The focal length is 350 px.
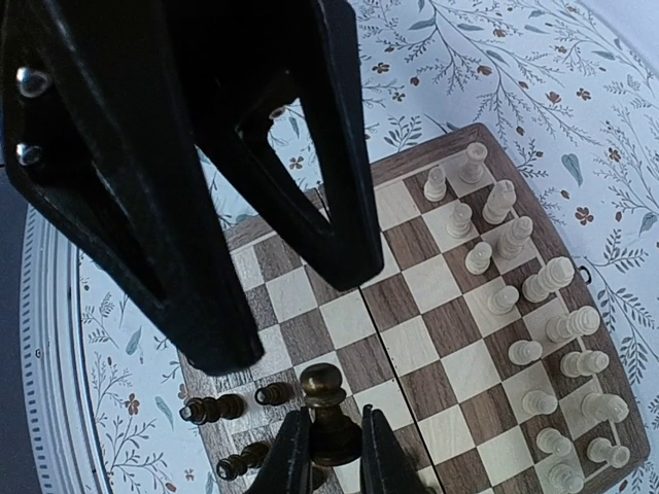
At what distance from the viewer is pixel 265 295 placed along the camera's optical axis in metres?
0.236

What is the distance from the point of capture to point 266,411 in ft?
0.686

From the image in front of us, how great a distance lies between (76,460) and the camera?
0.795 ft

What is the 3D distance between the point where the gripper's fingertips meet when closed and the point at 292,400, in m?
0.127

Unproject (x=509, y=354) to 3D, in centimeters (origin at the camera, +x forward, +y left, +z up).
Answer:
(19.0, -10.9, -6.8)

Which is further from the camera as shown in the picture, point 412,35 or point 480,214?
point 412,35

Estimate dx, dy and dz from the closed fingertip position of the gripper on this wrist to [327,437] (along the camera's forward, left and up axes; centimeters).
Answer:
(-1.2, 0.2, 0.3)

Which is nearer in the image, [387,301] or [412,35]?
[387,301]

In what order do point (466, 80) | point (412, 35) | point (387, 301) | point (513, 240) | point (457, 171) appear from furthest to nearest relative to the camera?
1. point (412, 35)
2. point (466, 80)
3. point (457, 171)
4. point (387, 301)
5. point (513, 240)

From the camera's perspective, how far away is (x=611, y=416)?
137mm

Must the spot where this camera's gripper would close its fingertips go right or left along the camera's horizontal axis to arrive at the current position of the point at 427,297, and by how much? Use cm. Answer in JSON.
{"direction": "right", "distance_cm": 5.9}

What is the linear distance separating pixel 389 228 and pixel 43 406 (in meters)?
0.402

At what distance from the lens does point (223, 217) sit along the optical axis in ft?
0.973

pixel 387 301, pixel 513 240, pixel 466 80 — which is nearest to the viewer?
pixel 513 240

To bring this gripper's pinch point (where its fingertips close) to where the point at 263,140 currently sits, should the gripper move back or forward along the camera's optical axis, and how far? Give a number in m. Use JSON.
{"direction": "forward", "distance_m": 0.018}

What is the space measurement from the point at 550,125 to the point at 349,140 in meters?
0.280

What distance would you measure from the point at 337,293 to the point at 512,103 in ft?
0.779

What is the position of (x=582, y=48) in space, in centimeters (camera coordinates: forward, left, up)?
(28.7, -28.8, 22.4)

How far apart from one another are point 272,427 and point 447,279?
0.148 metres

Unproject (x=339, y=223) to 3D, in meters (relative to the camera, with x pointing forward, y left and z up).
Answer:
(0.088, -0.002, 0.005)

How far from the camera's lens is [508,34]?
0.311 meters

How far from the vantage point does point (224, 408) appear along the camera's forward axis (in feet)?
0.647

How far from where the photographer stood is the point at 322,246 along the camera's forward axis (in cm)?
9.3

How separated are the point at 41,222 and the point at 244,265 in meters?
0.348

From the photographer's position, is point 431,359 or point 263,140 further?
point 431,359

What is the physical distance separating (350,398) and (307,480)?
0.150 metres

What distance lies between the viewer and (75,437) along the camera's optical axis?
0.823 ft
